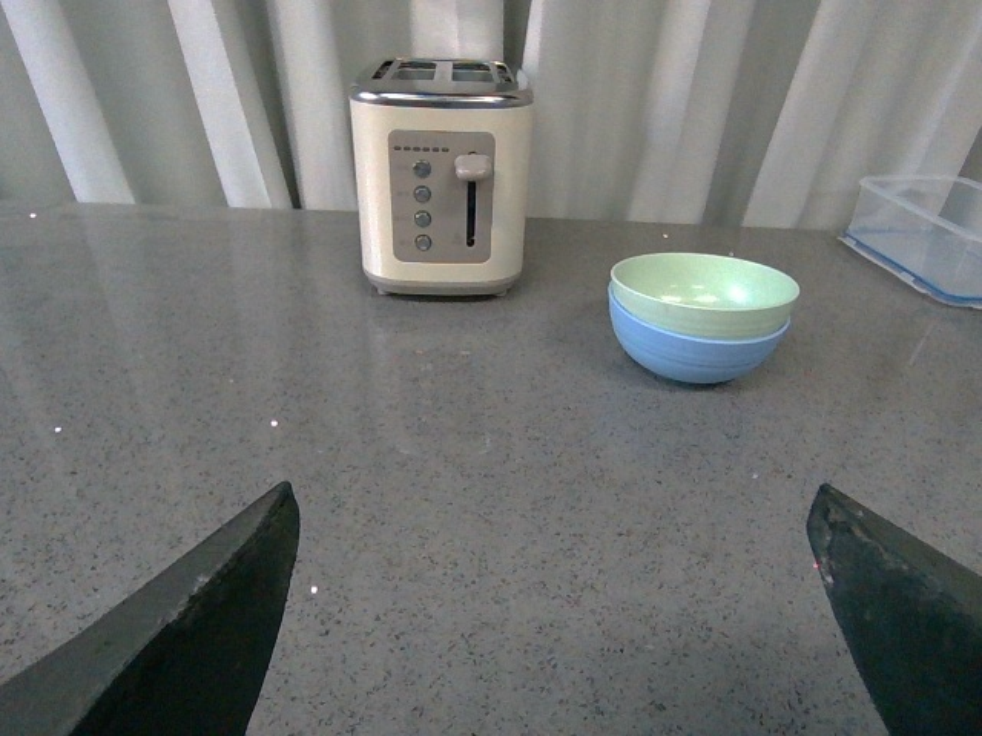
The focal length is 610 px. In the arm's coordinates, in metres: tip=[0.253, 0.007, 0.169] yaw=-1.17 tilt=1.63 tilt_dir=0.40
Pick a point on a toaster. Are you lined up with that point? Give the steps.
Toaster: pixel (441, 126)
Spot straight below the gripper: below the picture
Gap right in the picture ≈ -0.046 m
Gap up in the picture ≈ 0.438 m
Picture right, in the arm's axes = (cos(yaw), sin(yaw)) = (cos(-1.17), sin(-1.17)) = (0.390, -0.921)
Picture up, in the arm's axes = (-sin(yaw), cos(yaw)) = (0.921, 0.390)
Move = gap right × picture right + gap up × picture up = -0.046 × (0.390, -0.921) + 0.438 × (0.921, 0.390) = (0.385, 0.213) m
Target = tip + move = (0.253, 0.007) + (0.385, 0.213) = (0.638, 0.220) m
Length of the move = √(0.385² + 0.213²) = 0.440 m
Lined up (within 0.02 m)? 0.440 ≥ 0.02, so no
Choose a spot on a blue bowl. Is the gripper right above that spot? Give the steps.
Blue bowl: pixel (686, 359)
Spot straight below the gripper: below the picture
Gap right in the picture ≈ 0.133 m
Gap up in the picture ≈ 0.306 m
Picture right, in the arm's axes = (cos(yaw), sin(yaw)) = (cos(-1.17), sin(-1.17)) = (0.390, -0.921)
Picture up, in the arm's axes = (-sin(yaw), cos(yaw)) = (0.921, 0.390)
Move = gap right × picture right + gap up × picture up = 0.133 × (0.390, -0.921) + 0.306 × (0.921, 0.390) = (0.334, -0.003) m
Target = tip + move = (0.253, 0.007) + (0.334, -0.003) = (0.587, 0.004) m
Length of the move = √(0.334² + (-0.003)²) = 0.334 m
Lined up (within 0.02 m)? 0.334 ≥ 0.02, so no
